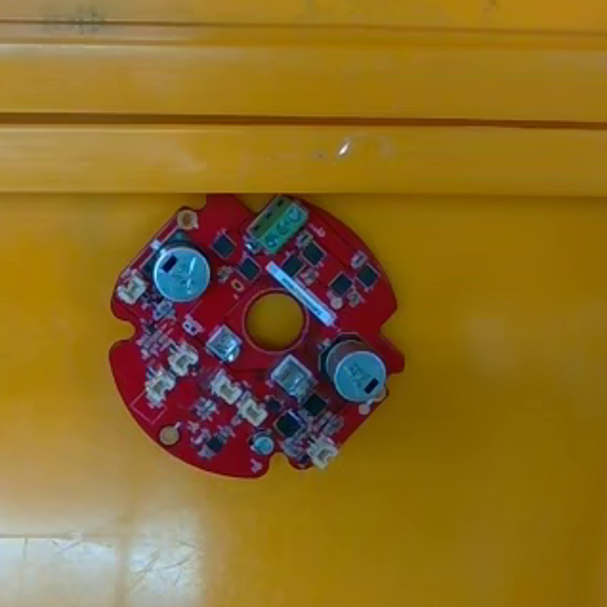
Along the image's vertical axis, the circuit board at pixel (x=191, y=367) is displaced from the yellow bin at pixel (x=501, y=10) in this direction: down.
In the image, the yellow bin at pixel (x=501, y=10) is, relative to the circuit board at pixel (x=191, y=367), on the right.
